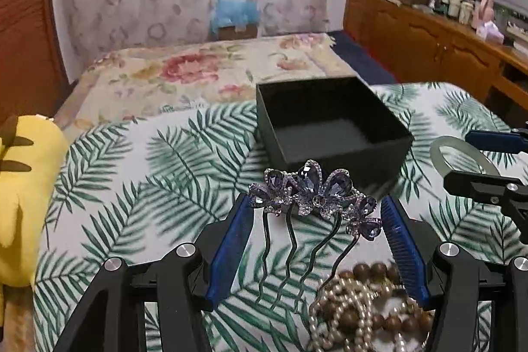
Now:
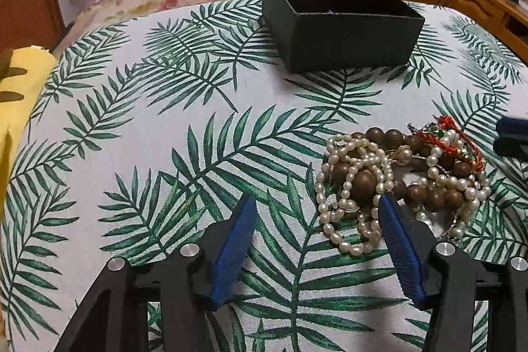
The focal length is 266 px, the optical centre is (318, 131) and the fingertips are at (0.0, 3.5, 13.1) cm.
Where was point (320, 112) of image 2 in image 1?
[313, 246]
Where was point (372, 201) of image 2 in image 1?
[355, 332]
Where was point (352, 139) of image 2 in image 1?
[340, 281]
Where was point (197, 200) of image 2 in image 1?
[213, 329]
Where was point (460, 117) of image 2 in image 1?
[446, 229]
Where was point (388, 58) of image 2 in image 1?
[379, 176]
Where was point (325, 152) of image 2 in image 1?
[317, 289]
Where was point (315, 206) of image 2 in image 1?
[309, 334]
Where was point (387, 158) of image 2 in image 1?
[370, 293]
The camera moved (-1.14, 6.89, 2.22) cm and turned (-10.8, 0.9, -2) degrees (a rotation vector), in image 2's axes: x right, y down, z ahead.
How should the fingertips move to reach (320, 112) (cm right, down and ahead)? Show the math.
Match in image 1: (313, 246)
Lens distortion: too large to triangulate
Estimated depth ~ 19.7 cm
Right of the camera = (x - centre x) * depth / focal length = (320 - 318) * 19.7 / 266 = 0.1 cm
Down from the camera = (y - centre y) * depth / focal length = (112 - 131) * 19.7 / 266 = -1.4 cm
From the fingertips = (right, down, depth) - fingertips = (0.1, -1.4, 19.7) - (0.0, 3.5, 13.1) = (0.1, -4.9, 6.6) cm
Is that point where the fingertips would close? no
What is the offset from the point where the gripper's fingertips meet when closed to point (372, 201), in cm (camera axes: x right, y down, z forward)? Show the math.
Match in image 1: (355, 332)
Lens distortion: too large to triangulate
Estimated depth ~ 14.3 cm
Right of the camera ~ 3.0 cm
Down from the camera ~ 3.9 cm
From the fingertips = (right, down, depth) - fingertips = (3.0, 3.9, 14.3) - (0.0, 3.5, 13.1) = (3.0, 0.4, 1.2) cm
Is that point where the fingertips would close? maybe
